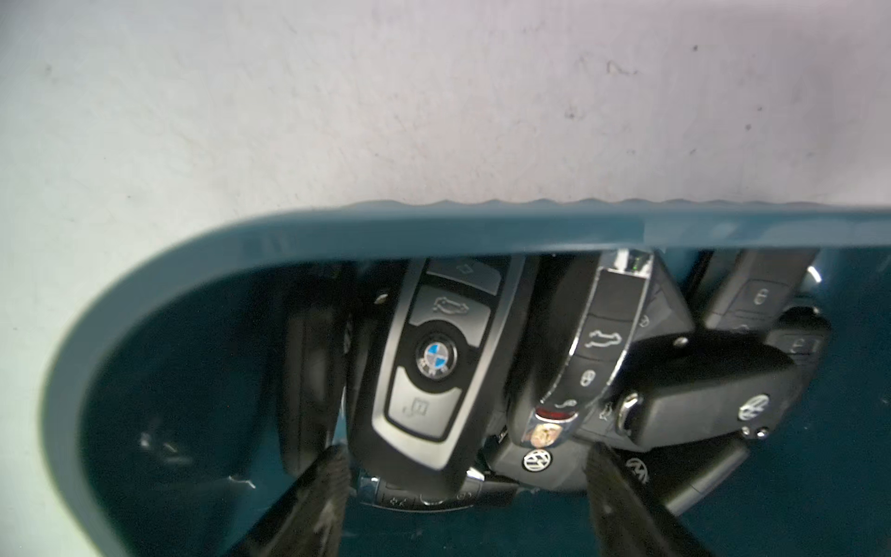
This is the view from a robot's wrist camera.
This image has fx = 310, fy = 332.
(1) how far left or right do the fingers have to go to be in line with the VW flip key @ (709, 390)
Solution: 87mm to the right
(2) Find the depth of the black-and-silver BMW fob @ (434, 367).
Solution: 79mm
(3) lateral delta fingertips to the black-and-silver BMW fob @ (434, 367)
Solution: 5mm to the left
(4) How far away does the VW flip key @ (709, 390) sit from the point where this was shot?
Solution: 108mm
